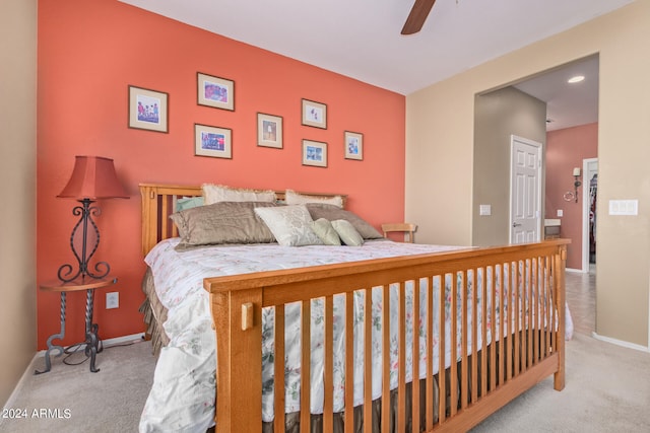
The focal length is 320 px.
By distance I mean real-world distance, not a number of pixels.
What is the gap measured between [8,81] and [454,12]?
2.90m

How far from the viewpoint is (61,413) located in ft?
5.07

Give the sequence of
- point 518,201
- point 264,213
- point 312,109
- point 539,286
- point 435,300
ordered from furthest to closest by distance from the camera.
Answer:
point 518,201
point 312,109
point 264,213
point 539,286
point 435,300

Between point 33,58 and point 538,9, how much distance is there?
141 inches

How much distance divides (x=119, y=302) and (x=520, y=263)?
268cm

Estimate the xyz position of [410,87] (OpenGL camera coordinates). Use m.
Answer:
(1.07, 1.61, -4.00)

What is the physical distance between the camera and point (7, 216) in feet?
5.25

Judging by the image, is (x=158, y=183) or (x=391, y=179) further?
(x=391, y=179)

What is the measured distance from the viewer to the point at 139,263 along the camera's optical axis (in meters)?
2.48

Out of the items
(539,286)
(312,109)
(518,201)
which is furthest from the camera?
(518,201)

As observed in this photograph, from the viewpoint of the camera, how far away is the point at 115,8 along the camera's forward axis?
2.39 meters

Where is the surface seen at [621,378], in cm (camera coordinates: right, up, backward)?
(175, -96, -190)

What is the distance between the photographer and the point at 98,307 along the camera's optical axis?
2.34 metres

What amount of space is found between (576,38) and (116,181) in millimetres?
3757

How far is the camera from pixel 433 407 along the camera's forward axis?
48.6 inches

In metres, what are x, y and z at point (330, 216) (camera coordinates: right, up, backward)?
(0.05, 0.00, -2.72)

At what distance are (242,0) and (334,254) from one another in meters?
2.03

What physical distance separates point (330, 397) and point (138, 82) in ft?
8.66

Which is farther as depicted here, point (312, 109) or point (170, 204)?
point (312, 109)

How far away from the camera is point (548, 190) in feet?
19.1

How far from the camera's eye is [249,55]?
9.81 feet

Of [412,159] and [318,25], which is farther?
[412,159]

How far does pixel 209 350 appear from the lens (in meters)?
0.81
